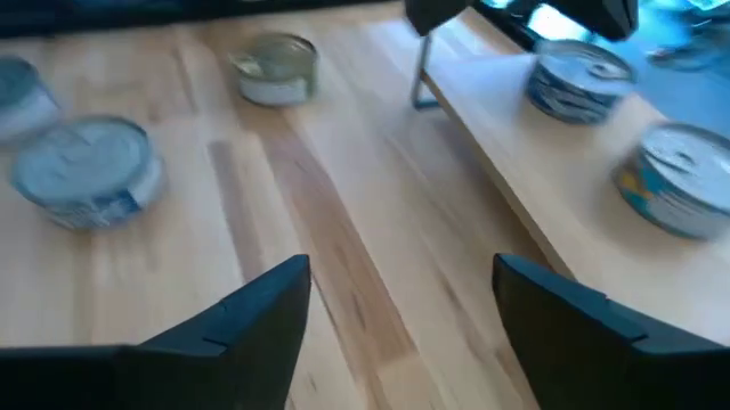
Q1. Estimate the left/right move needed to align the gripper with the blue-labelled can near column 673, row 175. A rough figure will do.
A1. That's 0.19 m right.

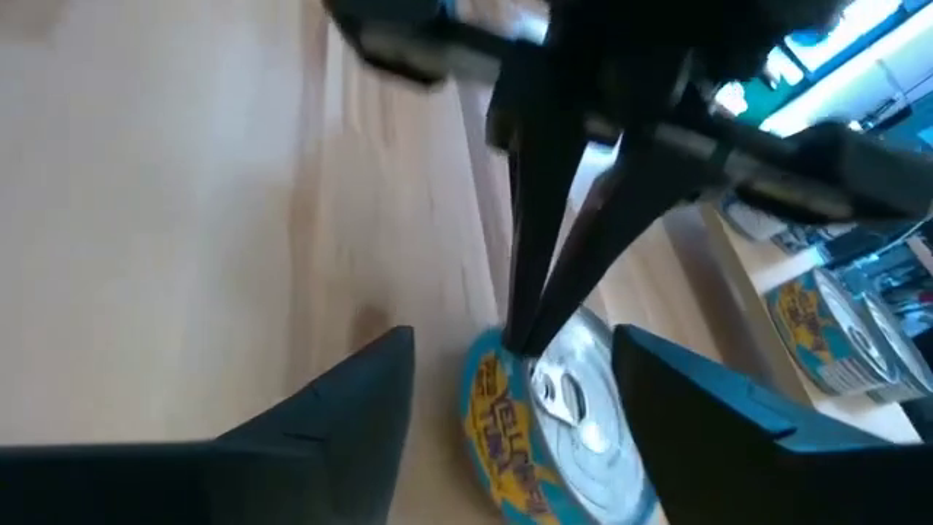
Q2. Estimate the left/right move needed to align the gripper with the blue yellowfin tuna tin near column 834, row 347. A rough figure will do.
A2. That's 0.21 m right.

